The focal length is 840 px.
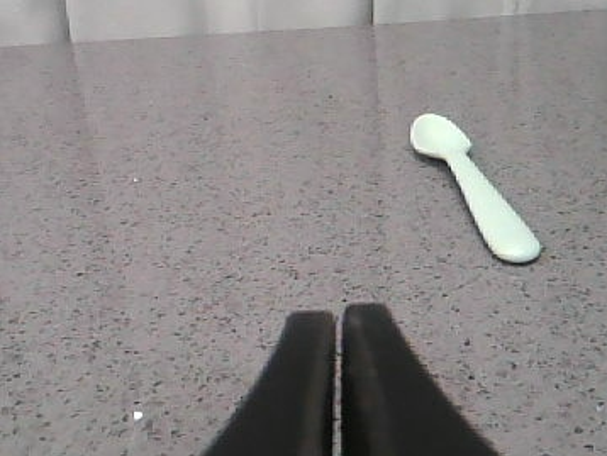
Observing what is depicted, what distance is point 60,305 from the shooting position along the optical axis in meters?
0.368

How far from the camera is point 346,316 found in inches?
4.54

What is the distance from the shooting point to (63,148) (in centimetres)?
53.2

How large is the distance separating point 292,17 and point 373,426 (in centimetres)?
70.4

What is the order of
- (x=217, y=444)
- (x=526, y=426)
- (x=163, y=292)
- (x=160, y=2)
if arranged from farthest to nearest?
1. (x=160, y=2)
2. (x=163, y=292)
3. (x=526, y=426)
4. (x=217, y=444)

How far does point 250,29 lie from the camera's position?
76.5cm

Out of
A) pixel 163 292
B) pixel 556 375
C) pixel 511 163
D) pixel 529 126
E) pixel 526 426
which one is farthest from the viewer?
pixel 529 126

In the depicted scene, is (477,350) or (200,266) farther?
(200,266)

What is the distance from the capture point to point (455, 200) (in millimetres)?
432

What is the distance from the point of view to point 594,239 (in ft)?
1.269

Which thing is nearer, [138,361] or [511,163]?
[138,361]

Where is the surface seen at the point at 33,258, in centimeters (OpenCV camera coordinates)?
(-12.6, 1.4, 40.6)

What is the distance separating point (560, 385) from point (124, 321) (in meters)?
0.171

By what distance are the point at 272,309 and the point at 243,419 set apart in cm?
26.4

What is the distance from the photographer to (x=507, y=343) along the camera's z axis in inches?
12.70

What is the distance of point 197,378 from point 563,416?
0.128 meters

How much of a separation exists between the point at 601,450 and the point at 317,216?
19.3 cm

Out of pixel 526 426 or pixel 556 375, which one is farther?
pixel 556 375

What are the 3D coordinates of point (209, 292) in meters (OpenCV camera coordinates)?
(-0.040, 0.027, 0.369)

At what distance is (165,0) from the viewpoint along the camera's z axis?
0.754 metres

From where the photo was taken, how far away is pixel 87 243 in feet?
1.369

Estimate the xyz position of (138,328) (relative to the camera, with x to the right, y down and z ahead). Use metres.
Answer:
(-0.066, 0.040, 0.349)

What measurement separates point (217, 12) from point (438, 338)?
513mm
